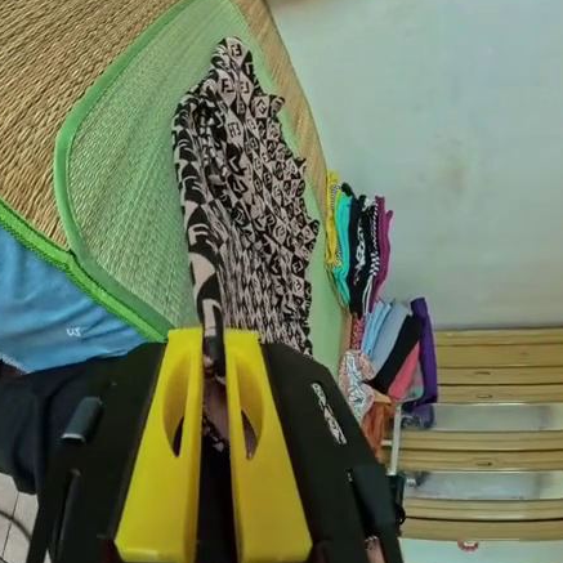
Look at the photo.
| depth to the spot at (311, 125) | 1.23 m. |
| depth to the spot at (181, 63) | 0.47 m. |
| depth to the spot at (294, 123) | 1.04 m. |
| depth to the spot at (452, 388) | 1.99 m. |
